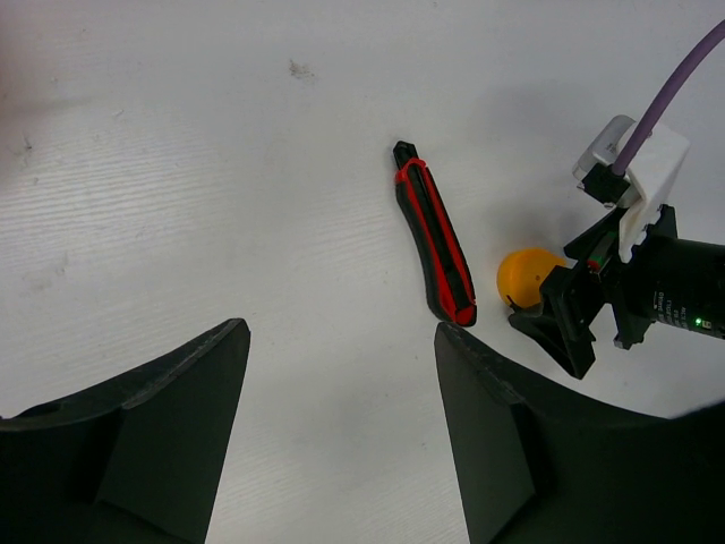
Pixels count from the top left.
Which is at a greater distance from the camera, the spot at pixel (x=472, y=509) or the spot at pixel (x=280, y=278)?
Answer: the spot at pixel (x=280, y=278)
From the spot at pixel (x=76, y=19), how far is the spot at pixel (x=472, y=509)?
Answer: 36.5 centimetres
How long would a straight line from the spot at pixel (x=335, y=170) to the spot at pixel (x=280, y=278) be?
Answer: 9.5 centimetres
